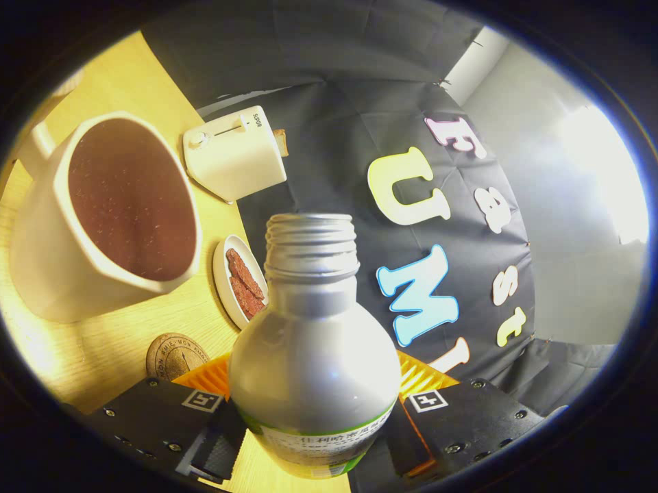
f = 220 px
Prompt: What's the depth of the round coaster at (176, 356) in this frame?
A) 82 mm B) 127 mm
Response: B

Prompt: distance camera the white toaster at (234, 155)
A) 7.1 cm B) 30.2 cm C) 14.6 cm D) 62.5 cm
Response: B

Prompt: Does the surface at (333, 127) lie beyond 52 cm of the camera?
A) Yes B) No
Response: A

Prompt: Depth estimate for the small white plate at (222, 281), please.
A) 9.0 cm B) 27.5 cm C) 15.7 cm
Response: B

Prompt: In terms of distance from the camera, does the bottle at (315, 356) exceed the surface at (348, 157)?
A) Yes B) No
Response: B

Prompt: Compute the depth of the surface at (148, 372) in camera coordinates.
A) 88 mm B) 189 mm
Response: A

